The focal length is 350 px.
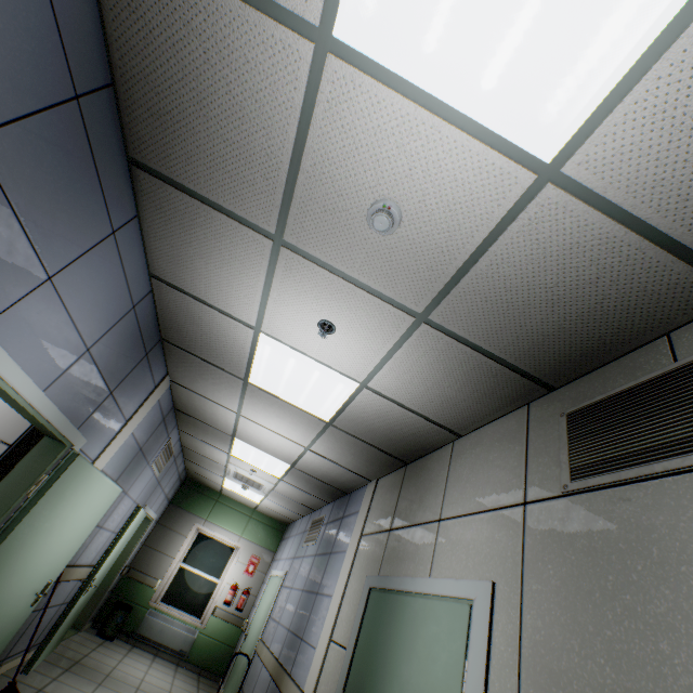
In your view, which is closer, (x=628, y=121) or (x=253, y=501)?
(x=628, y=121)

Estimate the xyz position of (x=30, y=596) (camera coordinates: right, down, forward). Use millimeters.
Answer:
(-3007, 2378, 3301)

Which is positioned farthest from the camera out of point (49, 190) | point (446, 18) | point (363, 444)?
point (363, 444)

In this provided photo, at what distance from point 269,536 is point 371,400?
788 cm

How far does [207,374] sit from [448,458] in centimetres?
270

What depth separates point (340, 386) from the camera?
10.2ft

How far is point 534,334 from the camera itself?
6.42 ft

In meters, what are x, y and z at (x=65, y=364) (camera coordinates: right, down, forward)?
(-1.99, 0.13, 2.45)

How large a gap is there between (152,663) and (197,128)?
9323 mm

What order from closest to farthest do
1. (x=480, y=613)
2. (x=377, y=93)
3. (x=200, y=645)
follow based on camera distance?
(x=377, y=93), (x=480, y=613), (x=200, y=645)

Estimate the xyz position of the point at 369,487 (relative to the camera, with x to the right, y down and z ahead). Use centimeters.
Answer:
(31, 187, 458)

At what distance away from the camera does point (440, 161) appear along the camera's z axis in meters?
1.47

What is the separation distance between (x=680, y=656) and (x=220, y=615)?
947 cm

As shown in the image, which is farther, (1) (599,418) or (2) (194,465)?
(2) (194,465)

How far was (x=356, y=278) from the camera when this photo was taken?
83.0 inches

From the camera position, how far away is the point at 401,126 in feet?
4.66

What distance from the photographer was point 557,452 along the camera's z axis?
1.98 meters

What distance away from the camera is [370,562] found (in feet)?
11.6

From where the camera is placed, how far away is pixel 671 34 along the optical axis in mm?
1017

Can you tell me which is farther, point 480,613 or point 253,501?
point 253,501

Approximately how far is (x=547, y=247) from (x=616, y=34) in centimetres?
73

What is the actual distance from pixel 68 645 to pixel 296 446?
5.43m

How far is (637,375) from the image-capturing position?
175 cm
